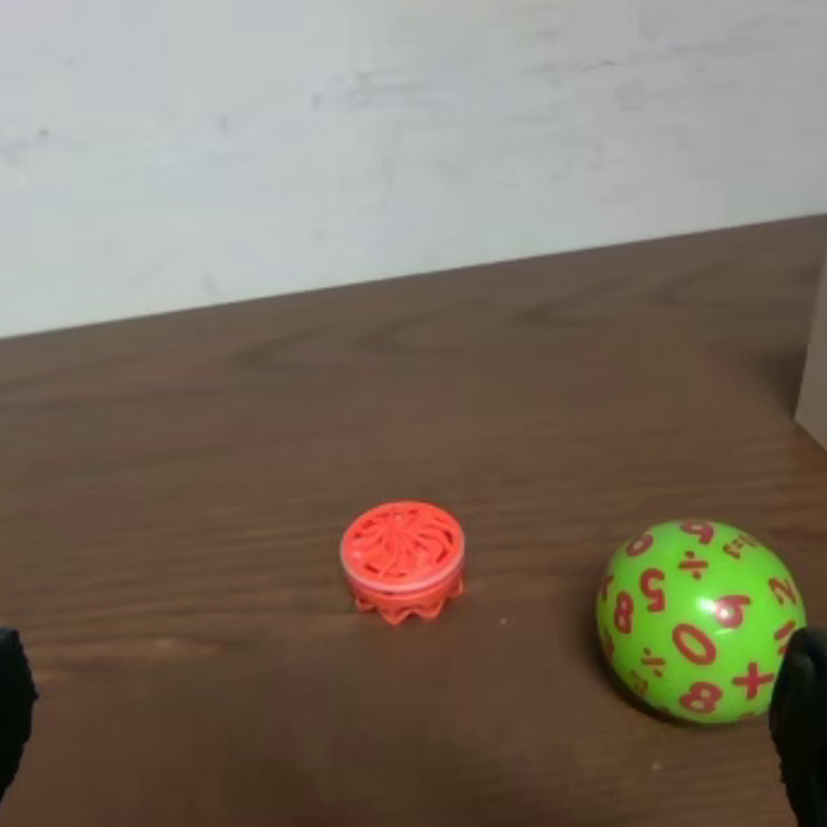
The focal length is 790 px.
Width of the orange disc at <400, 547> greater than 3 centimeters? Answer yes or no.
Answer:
Yes.
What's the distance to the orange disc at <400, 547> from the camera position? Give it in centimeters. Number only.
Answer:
32
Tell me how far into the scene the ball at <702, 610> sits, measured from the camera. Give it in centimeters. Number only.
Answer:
23
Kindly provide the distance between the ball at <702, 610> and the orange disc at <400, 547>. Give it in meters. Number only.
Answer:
0.12
